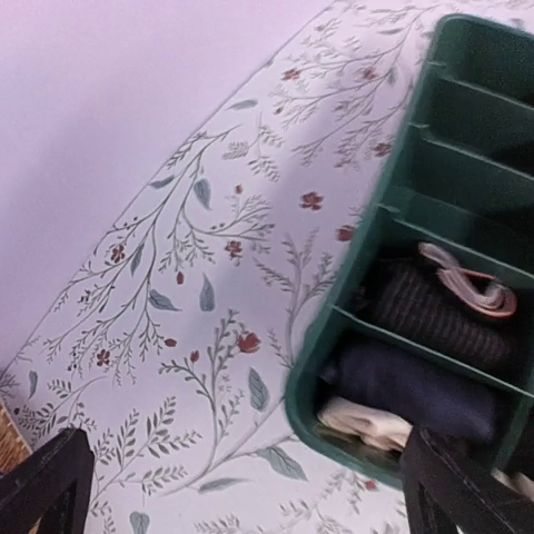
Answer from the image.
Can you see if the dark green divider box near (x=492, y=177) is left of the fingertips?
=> no
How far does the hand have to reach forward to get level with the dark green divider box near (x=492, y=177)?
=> That'd be 139 mm.
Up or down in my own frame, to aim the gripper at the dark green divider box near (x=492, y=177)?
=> Move up.
